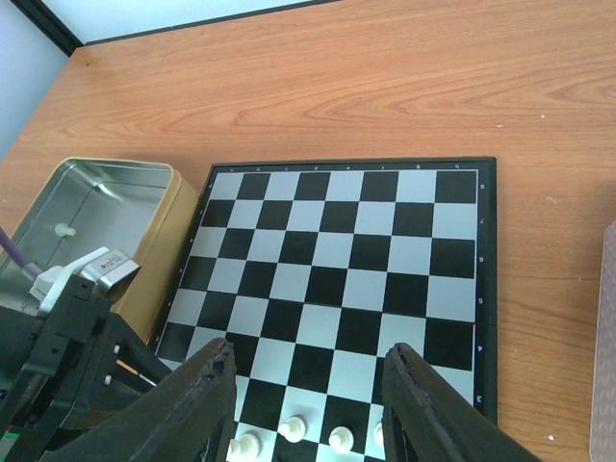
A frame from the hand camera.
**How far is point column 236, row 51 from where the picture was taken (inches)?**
Around 20.7 in

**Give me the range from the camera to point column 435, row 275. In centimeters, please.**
Around 28.3 cm

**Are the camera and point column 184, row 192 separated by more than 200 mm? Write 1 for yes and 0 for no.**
1

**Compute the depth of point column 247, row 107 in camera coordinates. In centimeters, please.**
Around 46.2 cm

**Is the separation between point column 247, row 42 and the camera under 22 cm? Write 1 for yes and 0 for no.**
0

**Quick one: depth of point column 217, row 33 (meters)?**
Around 0.563 m

